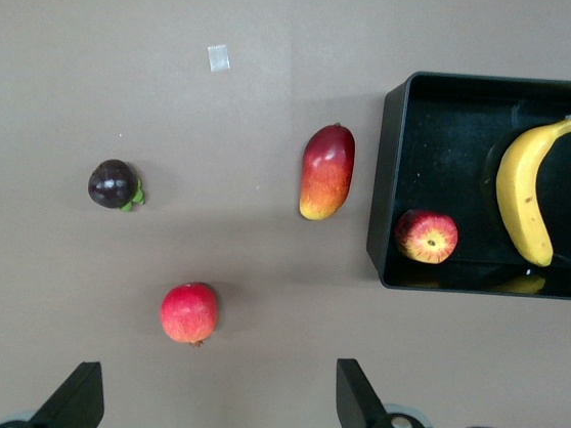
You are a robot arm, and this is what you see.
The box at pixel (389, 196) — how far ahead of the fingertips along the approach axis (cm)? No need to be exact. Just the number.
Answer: 28
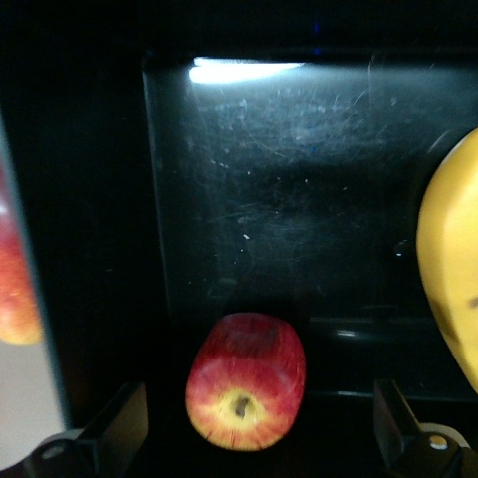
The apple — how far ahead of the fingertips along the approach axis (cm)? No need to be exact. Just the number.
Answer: 3
